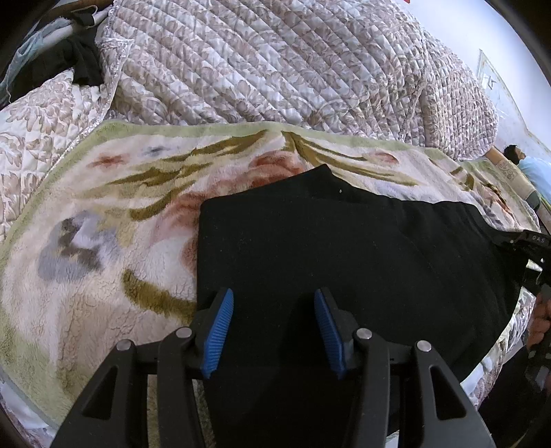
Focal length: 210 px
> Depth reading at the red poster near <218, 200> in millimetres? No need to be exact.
Can't see any red poster
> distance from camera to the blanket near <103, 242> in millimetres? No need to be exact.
138
